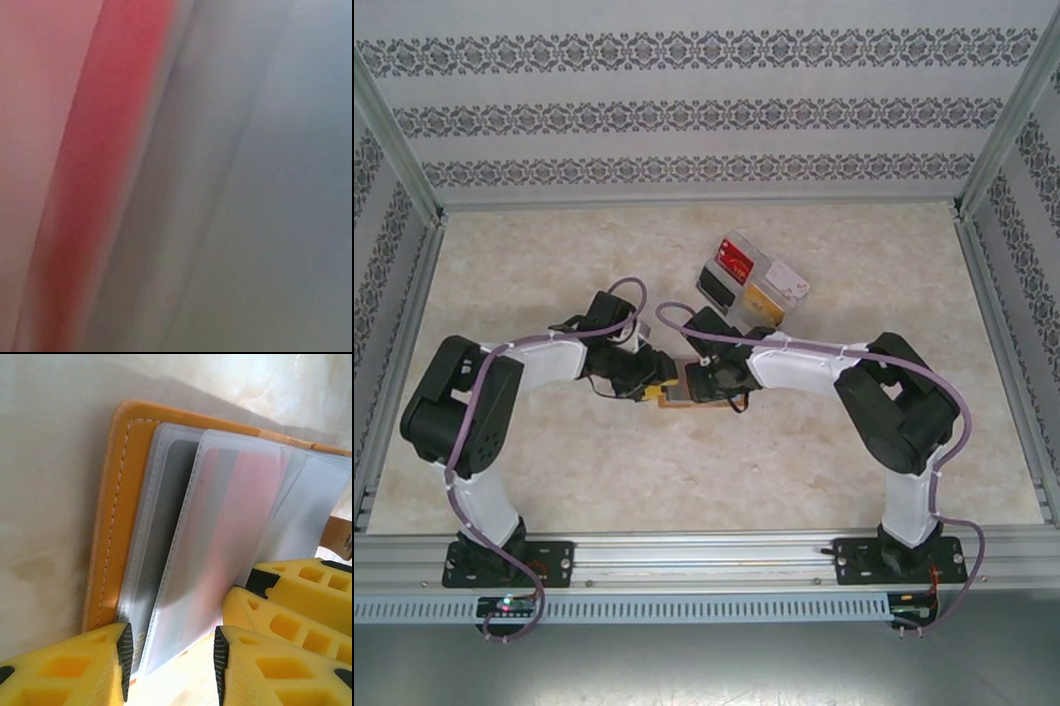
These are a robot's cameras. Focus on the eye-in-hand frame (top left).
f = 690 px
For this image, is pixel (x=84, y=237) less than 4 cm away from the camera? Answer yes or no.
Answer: No
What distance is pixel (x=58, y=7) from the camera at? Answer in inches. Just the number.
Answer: 3.1
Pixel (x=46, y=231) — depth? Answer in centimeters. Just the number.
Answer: 8.3
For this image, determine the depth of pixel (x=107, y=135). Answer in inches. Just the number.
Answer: 3.2
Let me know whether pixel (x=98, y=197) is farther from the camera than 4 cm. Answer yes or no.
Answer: Yes
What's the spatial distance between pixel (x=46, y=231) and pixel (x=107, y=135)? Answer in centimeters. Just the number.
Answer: 1.4
